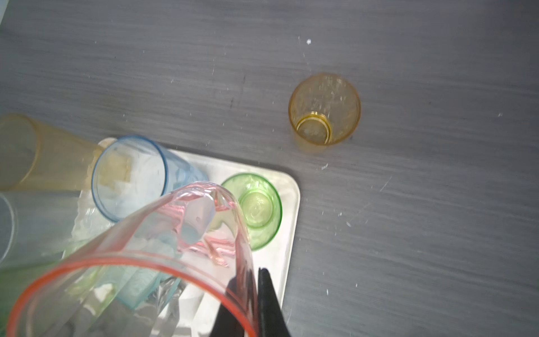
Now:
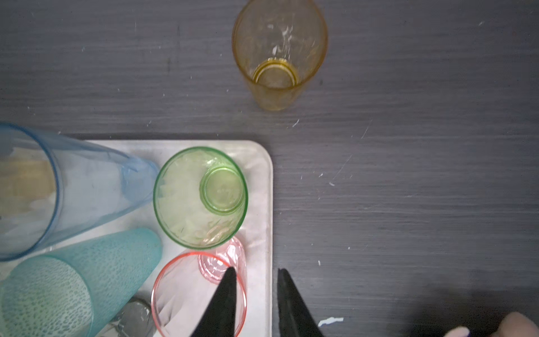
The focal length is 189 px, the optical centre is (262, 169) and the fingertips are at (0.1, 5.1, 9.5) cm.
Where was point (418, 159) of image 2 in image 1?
[430, 219]
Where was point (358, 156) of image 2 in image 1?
[375, 205]
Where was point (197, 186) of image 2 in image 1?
[236, 200]
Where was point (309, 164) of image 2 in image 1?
[331, 203]
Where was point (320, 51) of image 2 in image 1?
[354, 118]
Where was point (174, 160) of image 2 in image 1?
[233, 179]
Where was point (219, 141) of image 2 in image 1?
[260, 169]
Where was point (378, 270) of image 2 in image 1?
[381, 313]
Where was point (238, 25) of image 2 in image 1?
[296, 91]
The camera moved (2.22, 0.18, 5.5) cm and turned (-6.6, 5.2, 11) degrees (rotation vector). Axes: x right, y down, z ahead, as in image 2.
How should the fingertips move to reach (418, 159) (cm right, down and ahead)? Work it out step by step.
In image 1: (430, 219)
Lens distortion: small
Corrected for the turn = (430, 219) rotated by (6.6, -5.2, -11) degrees = (403, 165)
Shift in x = 403 − 418 = -15 px
Pixels from centre = 403 − 262 = 141 px
Depth = (focal length × move right − pixels from centre × move ahead) / shift = (189 × 2.22 − 141 × 5.5) / (-15) = (419.58 − 775.5) / (-15) = -355.92 / (-15) = 23.7 cm
Right of the camera = (x − centre x) × depth / focal length = (418 − 262) × 23.7 / 189 = 19.6 cm
Down from the camera = (y − centre y) × depth / focal length = (159 − 169) × 23.7 / 189 = -1.3 cm
Offset = (right, down, depth) − fingertips = (19.6, -1.3, 23.7) − (0.1, 5.1, 9.5) = (19.5, -6.4, 14.2) cm
Between the fingers? no
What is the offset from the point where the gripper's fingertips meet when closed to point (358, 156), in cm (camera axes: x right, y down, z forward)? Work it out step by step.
In image 1: (375, 205)
Lens distortion: small
Corrected for the turn = (375, 205) rotated by (6.6, -5.2, -11) degrees = (355, 162)
Shift in y = 162 − 156 = 6 px, too small to triangulate
Depth ≈ 24.8 cm
Right of the camera = (x − centre x) × depth / focal length = (358 − 262) × 24.8 / 189 = 12.6 cm
Down from the camera = (y − centre y) × depth / focal length = (156 − 169) × 24.8 / 189 = -1.7 cm
Offset = (right, down, depth) − fingertips = (12.6, -1.7, 24.8) − (0.1, 5.1, 9.5) = (12.5, -6.8, 15.3) cm
Between the fingers? no
